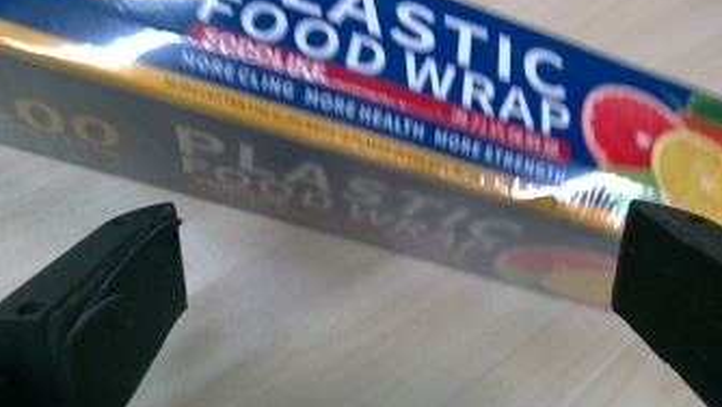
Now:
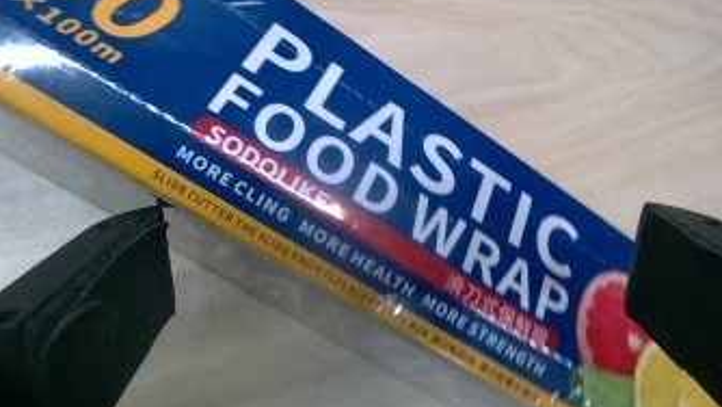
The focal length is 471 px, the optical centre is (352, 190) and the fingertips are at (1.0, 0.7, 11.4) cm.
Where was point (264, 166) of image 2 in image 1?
[260, 52]
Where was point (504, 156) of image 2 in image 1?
[475, 9]
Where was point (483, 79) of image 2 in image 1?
out of view
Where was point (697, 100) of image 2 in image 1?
out of view
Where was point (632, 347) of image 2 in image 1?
[642, 144]
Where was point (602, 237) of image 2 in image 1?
[586, 59]
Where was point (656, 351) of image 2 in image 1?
[668, 142]
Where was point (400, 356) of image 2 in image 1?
[437, 219]
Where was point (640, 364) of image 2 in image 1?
[655, 156]
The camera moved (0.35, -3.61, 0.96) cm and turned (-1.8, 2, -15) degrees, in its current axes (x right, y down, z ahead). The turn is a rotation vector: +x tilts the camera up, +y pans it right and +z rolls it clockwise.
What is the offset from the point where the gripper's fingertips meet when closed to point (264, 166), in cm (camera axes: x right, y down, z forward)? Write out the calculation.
Same point in image 1: (260, 52)
Lens distortion: small
Corrected for the turn = (260, 52) rotated by (1.8, -2, 15) degrees = (284, 13)
Shift in y = 13 - 166 = -153 px
Pixels from centre = 13 - 190 = -177 px
Depth = (focal length * move down - pixels from centre * move ahead) / shift = (471 * (-3.61) - (-177) * 0.96) / (-153) = (-1700.31 - (-169.92)) / (-153) = -1530.39 / (-153) = 10.0 cm
Right of the camera = (x - centre x) * depth / focal length = (264 - 352) * 10.0 / 471 = -1.9 cm
Down from the camera = (y - centre y) * depth / focal length = (166 - 190) * 10.0 / 471 = -0.5 cm
From the fingertips = (right, down, depth) - fingertips = (-1.9, -0.5, 10.0) - (1.0, 0.7, 11.4) = (-2.9, -1.2, -1.4) cm
Would the fingertips close on that exact spot? maybe
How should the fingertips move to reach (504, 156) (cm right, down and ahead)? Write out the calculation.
Same point in image 1: (475, 9)
Lens distortion: small
Corrected for the turn = (475, 9) rotated by (1.8, -2, 15) degrees = (504, 30)
Shift in y = 30 - 156 = -126 px
Pixels from centre = 30 - 190 = -160 px
Depth = (focal length * move down - pixels from centre * move ahead) / shift = (471 * (-3.61) - (-160) * 0.96) / (-126) = (-1700.31 - (-153.6)) / (-126) = -1546.71 / (-126) = 12.3 cm
Right of the camera = (x - centre x) * depth / focal length = (504 - 352) * 12.3 / 471 = 4.0 cm
Down from the camera = (y - centre y) * depth / focal length = (156 - 190) * 12.3 / 471 = -0.9 cm
From the fingertips = (right, down, depth) - fingertips = (4.0, -0.9, 12.3) - (1.0, 0.7, 11.4) = (3.0, -1.6, 0.9) cm
Would the fingertips close on that exact spot? maybe
